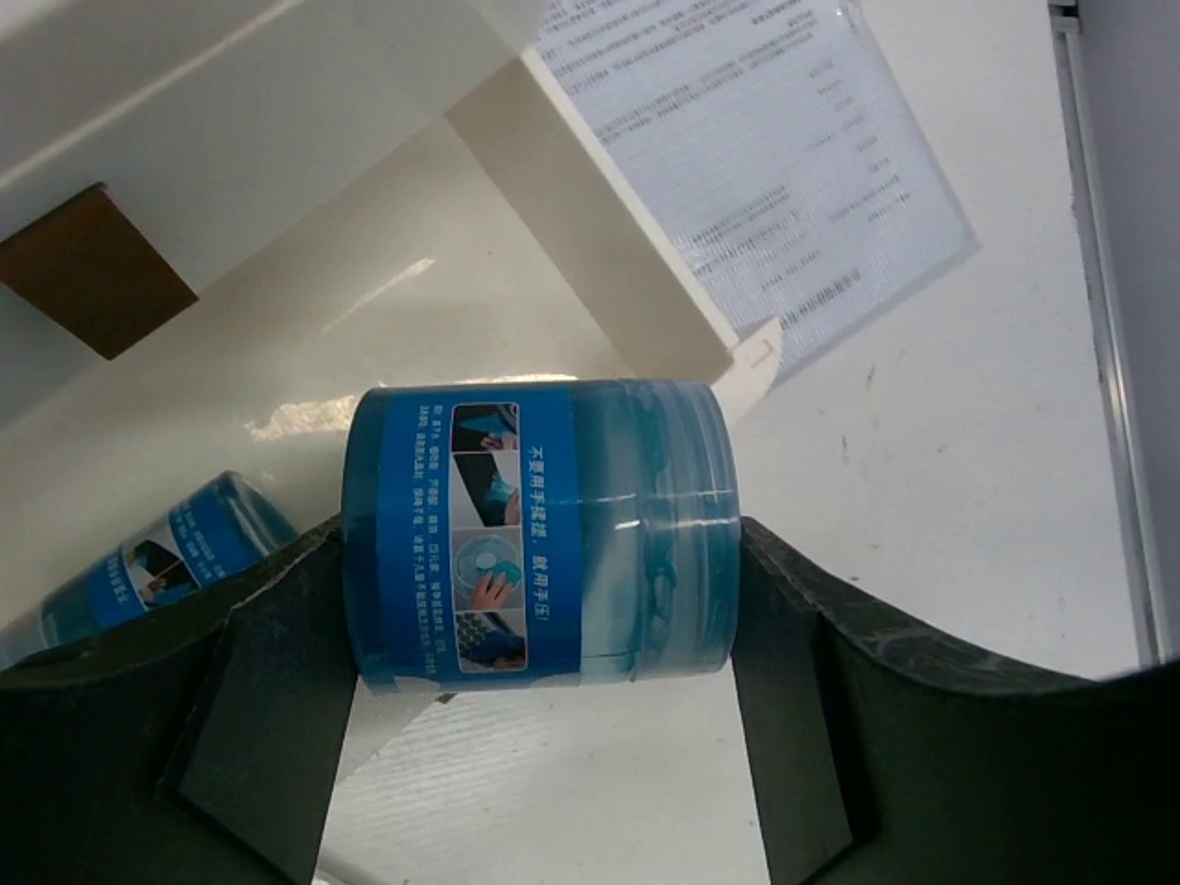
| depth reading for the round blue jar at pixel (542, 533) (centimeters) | 12.2 |
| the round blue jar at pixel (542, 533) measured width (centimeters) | 6.9 |
